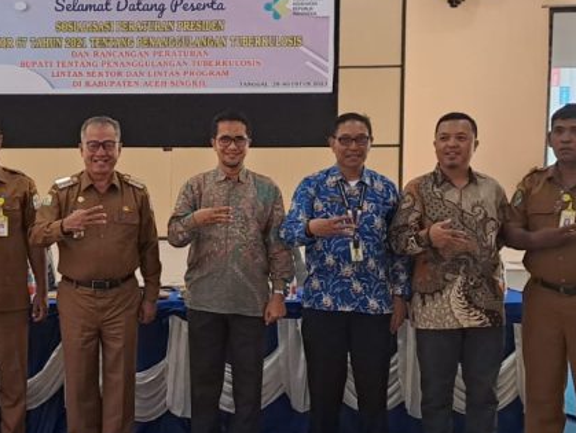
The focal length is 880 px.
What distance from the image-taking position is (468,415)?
14.0 feet

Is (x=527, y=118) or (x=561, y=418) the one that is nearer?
(x=561, y=418)

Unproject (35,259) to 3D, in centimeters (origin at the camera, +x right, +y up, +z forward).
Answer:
(-118, -20, 400)

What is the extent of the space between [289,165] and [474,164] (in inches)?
127

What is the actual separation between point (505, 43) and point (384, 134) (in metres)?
3.00

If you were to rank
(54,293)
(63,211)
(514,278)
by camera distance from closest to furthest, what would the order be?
(63,211), (54,293), (514,278)

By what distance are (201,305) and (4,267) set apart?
92 cm

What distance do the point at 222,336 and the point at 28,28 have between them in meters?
4.10

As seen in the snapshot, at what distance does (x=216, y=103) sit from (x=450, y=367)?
3836 mm

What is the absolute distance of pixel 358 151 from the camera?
4.00 metres

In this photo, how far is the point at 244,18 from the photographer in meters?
7.45

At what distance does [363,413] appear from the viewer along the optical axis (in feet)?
13.6

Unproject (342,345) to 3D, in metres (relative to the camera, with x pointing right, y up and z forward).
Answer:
(0.24, -0.59, 4.09)

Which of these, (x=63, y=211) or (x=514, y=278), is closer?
(x=63, y=211)

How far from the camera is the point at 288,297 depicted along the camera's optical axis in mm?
4682

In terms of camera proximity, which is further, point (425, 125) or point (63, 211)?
point (425, 125)

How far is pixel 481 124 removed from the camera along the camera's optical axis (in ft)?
34.2

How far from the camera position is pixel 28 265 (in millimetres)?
4055

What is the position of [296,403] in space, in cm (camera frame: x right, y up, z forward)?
(3, -96, 458)

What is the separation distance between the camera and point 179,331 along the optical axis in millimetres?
4432

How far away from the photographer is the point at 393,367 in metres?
4.57

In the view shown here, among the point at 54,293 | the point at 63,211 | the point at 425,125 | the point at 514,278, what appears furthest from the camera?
the point at 425,125

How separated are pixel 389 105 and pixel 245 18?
59.7 inches
